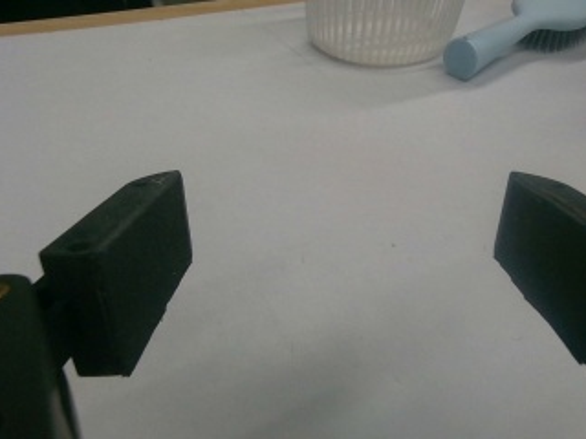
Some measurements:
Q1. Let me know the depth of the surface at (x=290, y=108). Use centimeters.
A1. 26.4 centimeters

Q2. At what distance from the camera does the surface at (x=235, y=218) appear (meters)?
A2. 0.192 meters

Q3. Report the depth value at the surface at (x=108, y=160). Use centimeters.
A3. 22.3 centimeters

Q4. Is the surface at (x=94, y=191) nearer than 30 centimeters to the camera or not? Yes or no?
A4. yes

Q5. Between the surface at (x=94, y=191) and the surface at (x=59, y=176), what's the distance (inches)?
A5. 0.9 inches

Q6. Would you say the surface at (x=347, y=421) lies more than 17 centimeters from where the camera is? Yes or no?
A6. no

